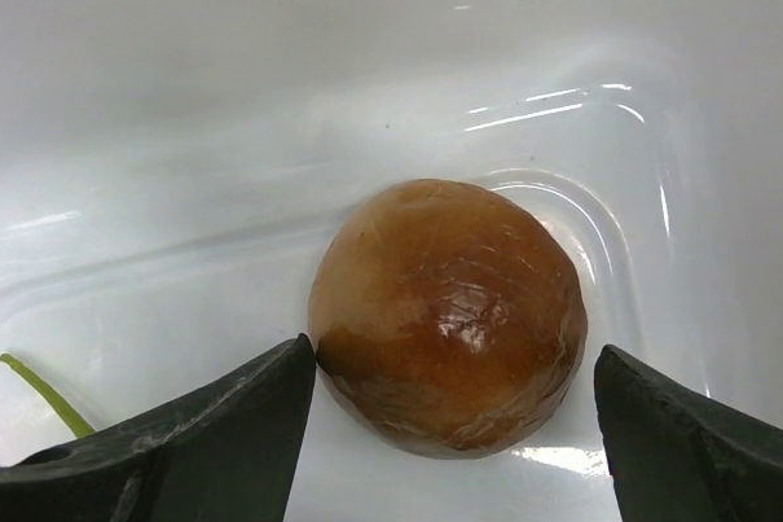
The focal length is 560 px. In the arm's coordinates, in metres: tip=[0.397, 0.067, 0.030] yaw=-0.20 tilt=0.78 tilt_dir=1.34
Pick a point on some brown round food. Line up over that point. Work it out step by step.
Brown round food: pixel (447, 314)
Spot straight below the gripper: (451, 360)
Offset right in the picture ≈ -0.001 m
Offset up in the picture ≈ 0.016 m
Picture right, in the arm's axes = (cos(yaw), sin(yaw)) = (cos(-0.20), sin(-0.20)) = (0.980, -0.199)
Picture up, in the arm's axes = (-sin(yaw), cos(yaw)) = (0.199, 0.980)
Move = offset right × picture right + offset up × picture up = -0.001 × (0.980, -0.199) + 0.016 × (0.199, 0.980) = (0.002, 0.016) m
Target = tip + move = (0.397, 0.067) + (0.002, 0.016) = (0.399, 0.083) m
Length of the move = √(0.002² + 0.016²) = 0.016 m
Already lined up (within 0.02 m)? 0.016 < 0.02, so yes
